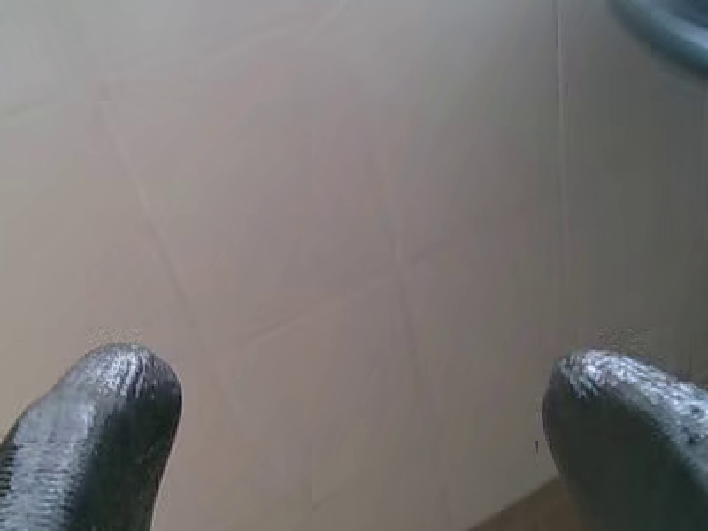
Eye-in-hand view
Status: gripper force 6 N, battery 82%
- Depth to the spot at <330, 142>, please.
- 59.7 cm
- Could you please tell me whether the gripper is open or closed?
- The gripper is open.
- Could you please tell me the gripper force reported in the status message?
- 6 N
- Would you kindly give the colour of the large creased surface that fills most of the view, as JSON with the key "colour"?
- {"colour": "beige"}
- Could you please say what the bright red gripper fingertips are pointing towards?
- The gripper fingertips are actually dark grey or black rather than bright red, and they point towards a pale, creased surface.
